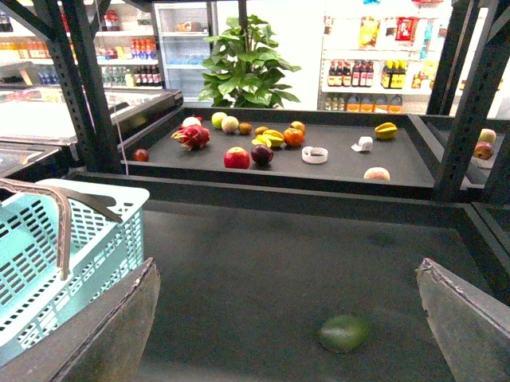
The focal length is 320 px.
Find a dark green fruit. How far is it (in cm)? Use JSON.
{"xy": [344, 333], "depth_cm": 51.8}
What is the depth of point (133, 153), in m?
1.187
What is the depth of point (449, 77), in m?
1.630
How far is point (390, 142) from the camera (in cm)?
130.0
